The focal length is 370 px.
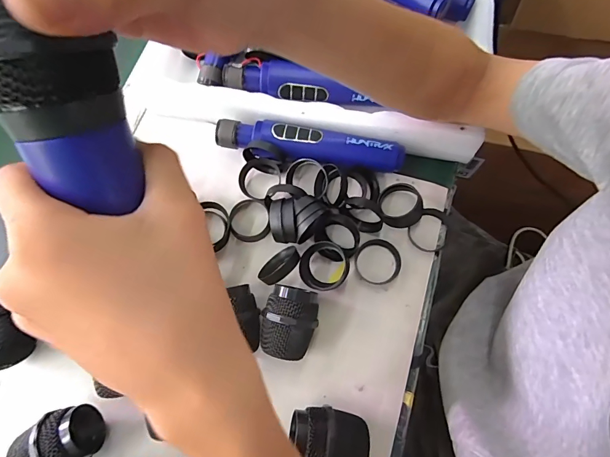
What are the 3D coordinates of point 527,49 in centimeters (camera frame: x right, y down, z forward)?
(42.6, -34.3, 71.4)

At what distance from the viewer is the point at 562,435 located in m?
0.298

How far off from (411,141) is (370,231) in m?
0.102

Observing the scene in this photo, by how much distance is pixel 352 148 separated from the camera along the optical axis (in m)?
0.373

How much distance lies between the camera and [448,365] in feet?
1.297

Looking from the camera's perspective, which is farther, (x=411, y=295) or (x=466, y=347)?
(x=466, y=347)

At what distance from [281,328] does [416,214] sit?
0.564ft

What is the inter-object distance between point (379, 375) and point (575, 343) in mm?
161

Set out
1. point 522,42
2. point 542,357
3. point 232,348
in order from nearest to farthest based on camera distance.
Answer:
point 232,348
point 542,357
point 522,42

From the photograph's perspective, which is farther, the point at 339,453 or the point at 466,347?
the point at 466,347

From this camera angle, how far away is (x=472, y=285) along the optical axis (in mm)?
512

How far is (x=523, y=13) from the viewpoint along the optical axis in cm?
66.3

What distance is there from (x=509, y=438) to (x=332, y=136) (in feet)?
1.029

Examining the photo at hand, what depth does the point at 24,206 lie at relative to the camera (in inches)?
5.22

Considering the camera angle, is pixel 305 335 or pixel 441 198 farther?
pixel 441 198

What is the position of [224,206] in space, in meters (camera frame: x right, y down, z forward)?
(-0.083, -0.023, 0.386)

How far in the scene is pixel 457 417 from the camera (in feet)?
1.072

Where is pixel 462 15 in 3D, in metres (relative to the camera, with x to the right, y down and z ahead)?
(0.178, -0.240, 0.419)

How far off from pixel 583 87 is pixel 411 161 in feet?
0.555

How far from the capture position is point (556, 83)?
0.891ft

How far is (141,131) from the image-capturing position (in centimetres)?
41.9

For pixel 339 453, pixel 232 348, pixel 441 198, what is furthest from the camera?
pixel 441 198

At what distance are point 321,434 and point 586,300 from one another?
0.231 meters
